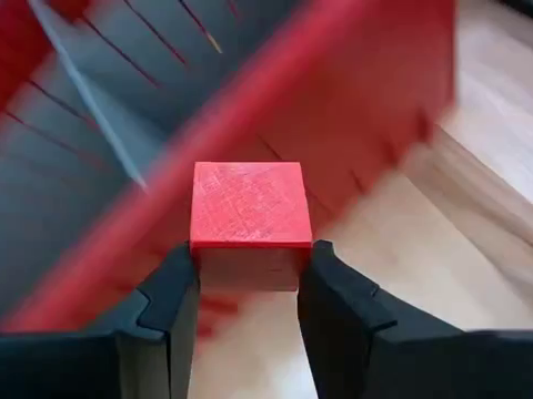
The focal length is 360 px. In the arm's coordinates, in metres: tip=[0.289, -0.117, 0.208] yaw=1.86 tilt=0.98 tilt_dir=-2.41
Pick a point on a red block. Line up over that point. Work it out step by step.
Red block: at (251, 211)
Where the gripper would land: (253, 260)
Error right in the image ≈ 0.009 m
Error up in the image ≈ 0.007 m
Image right, in the arm's axes = (cos(yaw), sin(yaw)) = (cos(1.86), sin(1.86)) = (-0.285, 0.958)
Image up, in the arm's axes = (-sin(yaw), cos(yaw)) = (-0.958, -0.285)
Move = error right * image right + error up * image up = 0.009 * (-0.285, 0.958) + 0.007 * (-0.958, -0.285) = (-0.009, 0.007) m
Target = tip + move = (0.289, -0.117) + (-0.009, 0.007) = (0.280, -0.110) m
Distance to move = sqrt((-0.009)^2 + 0.007^2) = 0.011 m
Already lined up (within 0.02 m)? 0.011 < 0.02, so yes
